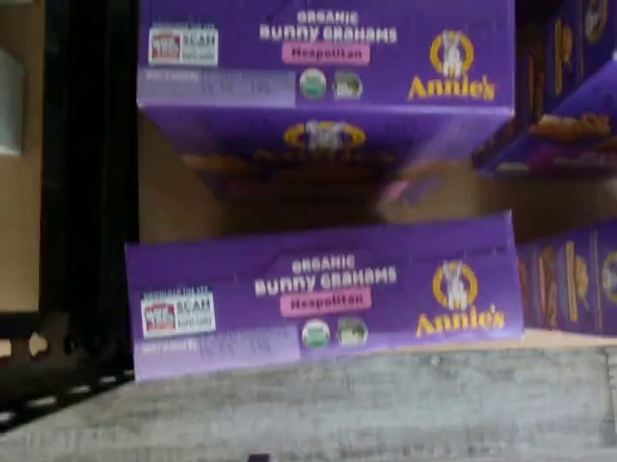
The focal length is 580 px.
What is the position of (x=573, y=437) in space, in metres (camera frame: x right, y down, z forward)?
(0.202, 0.154, 0.460)

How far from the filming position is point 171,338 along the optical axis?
0.658 ft

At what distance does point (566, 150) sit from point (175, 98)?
0.24 m

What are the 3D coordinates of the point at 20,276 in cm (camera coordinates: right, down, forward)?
(-20.3, 2.4, 40.2)

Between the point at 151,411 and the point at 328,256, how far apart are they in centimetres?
32.4

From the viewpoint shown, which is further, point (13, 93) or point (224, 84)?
point (13, 93)

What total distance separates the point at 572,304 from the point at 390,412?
23.7 cm

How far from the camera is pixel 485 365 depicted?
1.539 feet

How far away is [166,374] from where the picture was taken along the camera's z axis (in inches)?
7.90

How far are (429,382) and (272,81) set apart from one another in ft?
1.08

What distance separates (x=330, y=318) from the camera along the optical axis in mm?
201

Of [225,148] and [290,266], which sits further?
[225,148]

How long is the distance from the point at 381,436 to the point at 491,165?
228 millimetres

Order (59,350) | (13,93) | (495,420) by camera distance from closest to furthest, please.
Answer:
(59,350)
(13,93)
(495,420)

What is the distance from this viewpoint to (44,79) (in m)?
0.37

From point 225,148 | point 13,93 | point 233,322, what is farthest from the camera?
point 13,93

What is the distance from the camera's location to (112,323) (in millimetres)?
354

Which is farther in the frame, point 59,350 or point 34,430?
point 34,430

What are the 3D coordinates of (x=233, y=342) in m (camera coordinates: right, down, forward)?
(-0.029, 0.035, 0.201)

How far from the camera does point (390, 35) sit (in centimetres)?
20.7

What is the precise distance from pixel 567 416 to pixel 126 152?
1.270ft

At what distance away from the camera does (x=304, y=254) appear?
20.3 centimetres

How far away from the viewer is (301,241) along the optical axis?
0.20 metres
